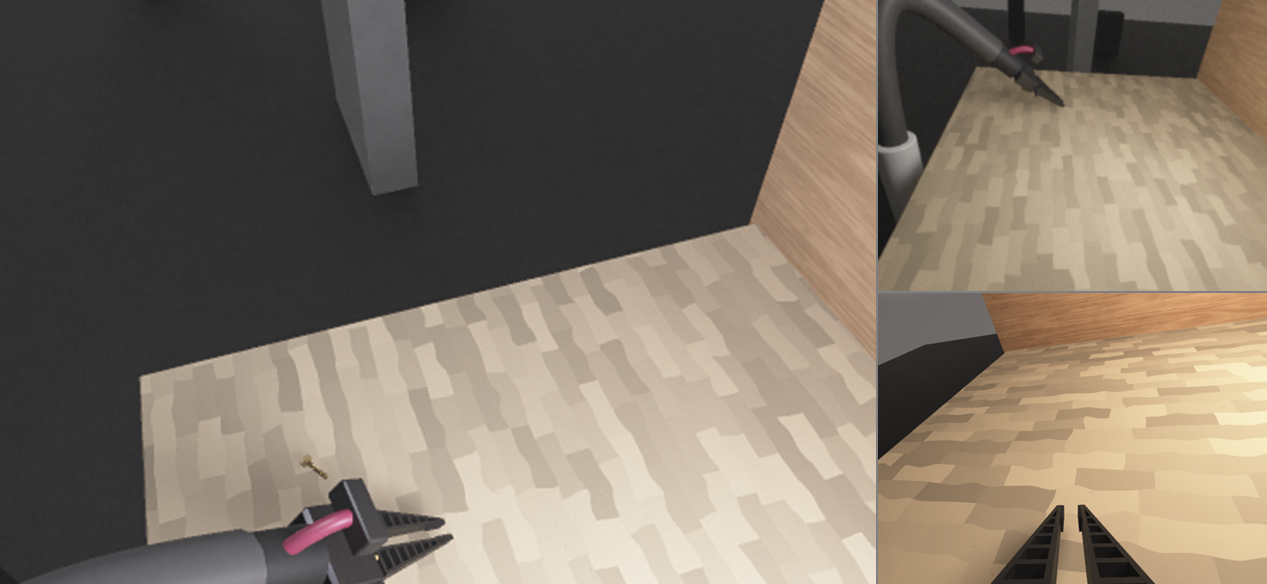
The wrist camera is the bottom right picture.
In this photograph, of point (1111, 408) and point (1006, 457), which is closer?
point (1006, 457)

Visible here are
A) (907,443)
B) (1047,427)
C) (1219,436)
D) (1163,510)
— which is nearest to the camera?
(1163,510)

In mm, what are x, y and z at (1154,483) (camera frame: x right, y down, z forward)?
(81, 45, 188)

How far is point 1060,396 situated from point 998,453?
0.156m

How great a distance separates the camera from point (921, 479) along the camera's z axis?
24.7 cm

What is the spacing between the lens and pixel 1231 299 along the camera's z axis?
1.549 feet

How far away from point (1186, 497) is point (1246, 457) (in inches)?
3.28

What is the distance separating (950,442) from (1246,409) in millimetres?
424

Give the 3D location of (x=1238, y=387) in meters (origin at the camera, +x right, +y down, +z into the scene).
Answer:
(0.248, -0.077, 0.284)

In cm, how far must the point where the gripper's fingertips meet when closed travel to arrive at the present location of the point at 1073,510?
2.6

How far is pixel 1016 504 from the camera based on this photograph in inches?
7.70

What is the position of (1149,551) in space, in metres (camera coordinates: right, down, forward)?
(0.059, 0.087, 0.146)

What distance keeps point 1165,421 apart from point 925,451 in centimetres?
35.5

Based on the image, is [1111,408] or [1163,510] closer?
[1163,510]

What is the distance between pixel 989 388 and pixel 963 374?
98.58 inches

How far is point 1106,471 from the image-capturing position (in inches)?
8.23

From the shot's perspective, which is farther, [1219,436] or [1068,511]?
[1219,436]

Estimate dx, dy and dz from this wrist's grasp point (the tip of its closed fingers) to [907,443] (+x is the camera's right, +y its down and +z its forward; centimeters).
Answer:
(-27.4, -5.2, 15.9)

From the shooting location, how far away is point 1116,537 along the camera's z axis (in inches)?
6.20

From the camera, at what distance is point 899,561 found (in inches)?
6.76

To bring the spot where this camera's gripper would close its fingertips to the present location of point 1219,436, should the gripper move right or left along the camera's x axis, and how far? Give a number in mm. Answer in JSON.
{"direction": "right", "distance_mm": 171}

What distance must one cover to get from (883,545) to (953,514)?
66 millimetres

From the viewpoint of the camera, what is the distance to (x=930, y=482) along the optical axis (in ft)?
0.788

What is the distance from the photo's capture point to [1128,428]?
25.4 cm

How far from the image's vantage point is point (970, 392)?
43.6 centimetres

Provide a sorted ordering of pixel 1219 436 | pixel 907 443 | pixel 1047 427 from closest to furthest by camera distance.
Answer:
1. pixel 1219 436
2. pixel 1047 427
3. pixel 907 443
